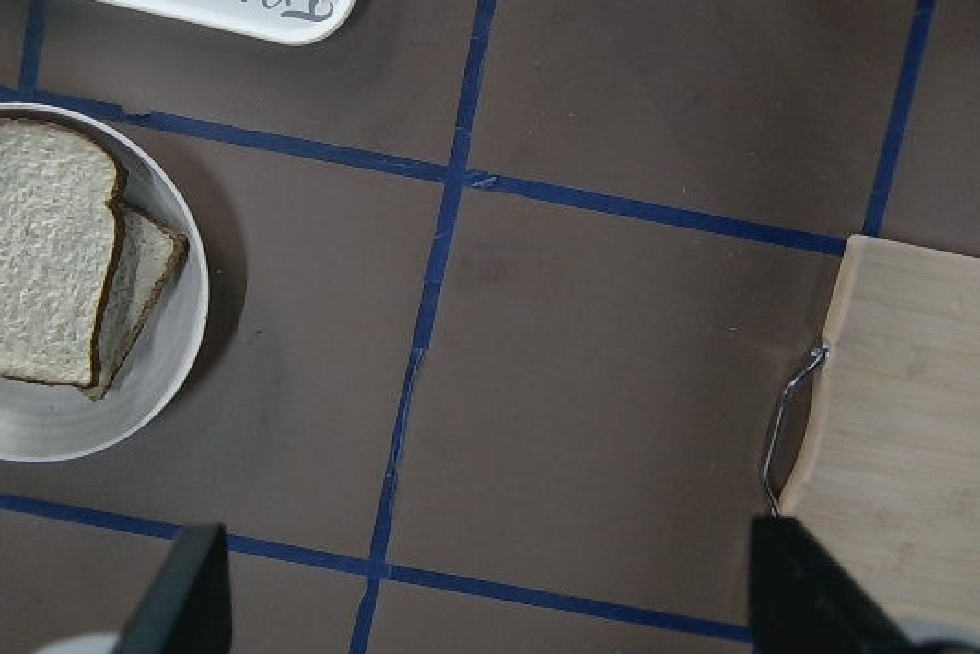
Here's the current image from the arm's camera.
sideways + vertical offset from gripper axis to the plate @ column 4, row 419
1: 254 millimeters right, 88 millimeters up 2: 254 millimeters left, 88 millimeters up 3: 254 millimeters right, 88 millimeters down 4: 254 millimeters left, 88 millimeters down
4: 254 millimeters left, 88 millimeters down
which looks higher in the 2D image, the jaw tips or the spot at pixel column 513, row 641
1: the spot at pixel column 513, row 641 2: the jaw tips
2: the jaw tips
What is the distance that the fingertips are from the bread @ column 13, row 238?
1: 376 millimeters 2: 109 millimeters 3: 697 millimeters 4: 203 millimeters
1: 376 millimeters
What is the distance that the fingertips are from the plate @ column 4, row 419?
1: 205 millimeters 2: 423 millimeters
2: 423 millimeters
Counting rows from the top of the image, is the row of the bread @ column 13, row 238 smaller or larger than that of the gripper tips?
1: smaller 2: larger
1: smaller
